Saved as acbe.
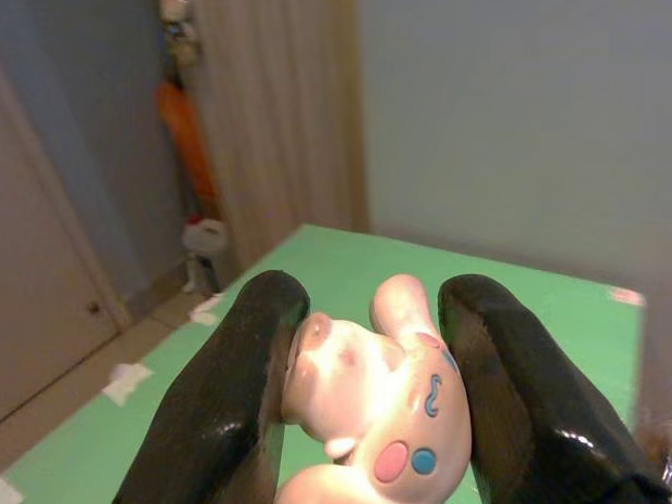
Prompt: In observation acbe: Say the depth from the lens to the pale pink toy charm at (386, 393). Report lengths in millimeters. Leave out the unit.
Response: 75

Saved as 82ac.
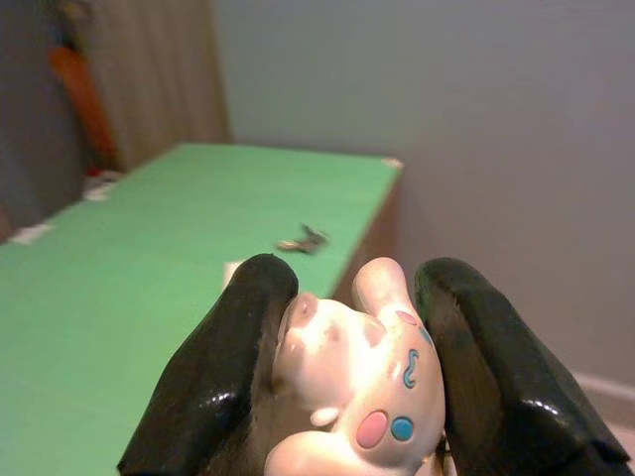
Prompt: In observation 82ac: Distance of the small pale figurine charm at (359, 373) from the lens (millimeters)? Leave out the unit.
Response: 74

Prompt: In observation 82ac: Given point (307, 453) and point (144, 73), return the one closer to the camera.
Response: point (307, 453)

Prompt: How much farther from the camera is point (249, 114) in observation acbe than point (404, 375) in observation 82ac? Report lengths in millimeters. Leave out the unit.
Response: 770

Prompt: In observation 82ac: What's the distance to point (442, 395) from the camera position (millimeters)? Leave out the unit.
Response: 75

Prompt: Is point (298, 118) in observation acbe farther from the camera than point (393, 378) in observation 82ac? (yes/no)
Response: Yes.

